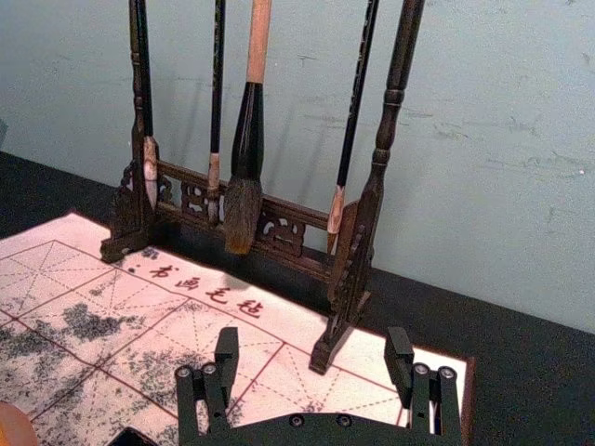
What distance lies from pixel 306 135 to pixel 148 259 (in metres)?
0.22

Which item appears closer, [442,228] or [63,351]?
[63,351]

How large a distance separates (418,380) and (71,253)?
1.275 ft

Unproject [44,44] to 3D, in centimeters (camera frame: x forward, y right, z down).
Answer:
(54.1, -37.4, -26.7)

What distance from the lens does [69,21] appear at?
0.51 m

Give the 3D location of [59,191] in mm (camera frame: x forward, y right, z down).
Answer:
(536, -348, -46)

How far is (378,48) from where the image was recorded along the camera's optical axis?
1.165ft

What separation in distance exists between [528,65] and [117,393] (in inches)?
16.33

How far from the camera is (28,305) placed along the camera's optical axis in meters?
0.32

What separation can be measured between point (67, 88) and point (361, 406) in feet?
1.95

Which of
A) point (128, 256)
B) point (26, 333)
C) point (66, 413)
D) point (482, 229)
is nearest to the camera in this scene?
point (66, 413)

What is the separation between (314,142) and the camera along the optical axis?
0.42m

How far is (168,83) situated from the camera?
0.47 m

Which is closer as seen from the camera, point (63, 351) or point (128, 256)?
point (63, 351)

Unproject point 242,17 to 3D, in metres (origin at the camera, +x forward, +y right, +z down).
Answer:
(0.403, -0.059, -0.229)

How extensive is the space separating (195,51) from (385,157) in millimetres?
311

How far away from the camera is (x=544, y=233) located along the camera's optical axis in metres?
0.35

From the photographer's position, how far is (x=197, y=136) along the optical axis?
0.49 m

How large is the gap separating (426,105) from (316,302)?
0.725 ft

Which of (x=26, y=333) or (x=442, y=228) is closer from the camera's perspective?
(x=26, y=333)

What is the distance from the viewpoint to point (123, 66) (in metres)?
0.50

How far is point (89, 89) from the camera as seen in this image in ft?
1.76

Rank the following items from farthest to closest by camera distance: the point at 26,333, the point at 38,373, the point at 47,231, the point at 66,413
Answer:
the point at 47,231
the point at 26,333
the point at 38,373
the point at 66,413
